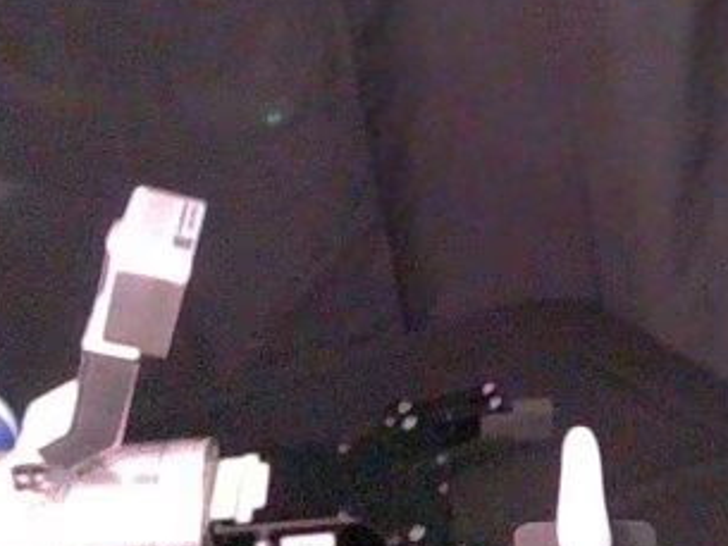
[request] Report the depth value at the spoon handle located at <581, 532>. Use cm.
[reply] 14.8
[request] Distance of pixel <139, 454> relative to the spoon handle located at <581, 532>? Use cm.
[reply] 28.9
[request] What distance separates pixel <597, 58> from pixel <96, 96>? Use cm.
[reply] 42.2
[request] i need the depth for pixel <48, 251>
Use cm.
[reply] 81.7
